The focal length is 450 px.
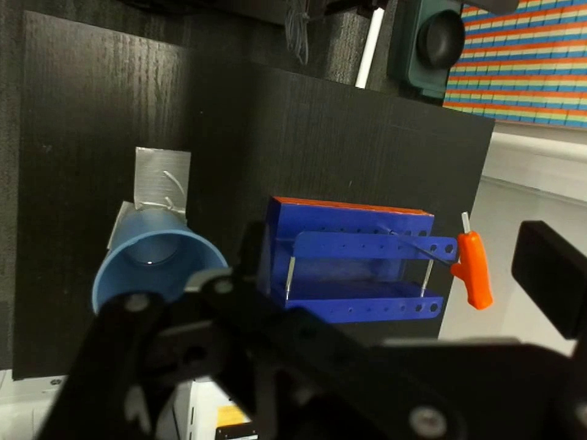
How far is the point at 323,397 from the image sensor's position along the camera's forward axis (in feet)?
0.257

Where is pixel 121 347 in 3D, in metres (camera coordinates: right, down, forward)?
(-0.034, 0.025, 0.090)

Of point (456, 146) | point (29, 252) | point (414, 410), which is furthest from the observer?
point (456, 146)

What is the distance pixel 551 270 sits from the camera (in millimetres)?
134

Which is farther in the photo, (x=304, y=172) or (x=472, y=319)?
(x=472, y=319)

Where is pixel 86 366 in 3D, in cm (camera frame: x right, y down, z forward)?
(-3.8, 2.7, 8.6)

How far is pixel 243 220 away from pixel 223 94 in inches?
4.66

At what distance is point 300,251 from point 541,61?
1001mm

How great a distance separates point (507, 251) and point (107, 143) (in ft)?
4.563

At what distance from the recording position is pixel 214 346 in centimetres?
11.5

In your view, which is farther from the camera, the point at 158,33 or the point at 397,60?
the point at 397,60

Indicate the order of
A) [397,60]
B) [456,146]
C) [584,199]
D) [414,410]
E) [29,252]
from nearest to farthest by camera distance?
1. [414,410]
2. [29,252]
3. [456,146]
4. [584,199]
5. [397,60]

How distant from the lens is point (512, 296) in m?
1.433

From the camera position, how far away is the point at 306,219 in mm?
434

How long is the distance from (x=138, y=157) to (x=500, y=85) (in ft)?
3.744

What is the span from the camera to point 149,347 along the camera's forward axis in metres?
0.091

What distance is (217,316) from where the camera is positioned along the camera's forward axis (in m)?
0.107

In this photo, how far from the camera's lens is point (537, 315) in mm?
1341

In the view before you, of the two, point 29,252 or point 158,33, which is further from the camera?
point 158,33

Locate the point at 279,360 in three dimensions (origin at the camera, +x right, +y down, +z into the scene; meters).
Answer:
(-0.003, 0.028, 0.090)

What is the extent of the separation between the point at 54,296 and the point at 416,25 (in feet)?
4.443

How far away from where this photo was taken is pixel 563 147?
29.40 inches

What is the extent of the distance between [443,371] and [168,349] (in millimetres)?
65
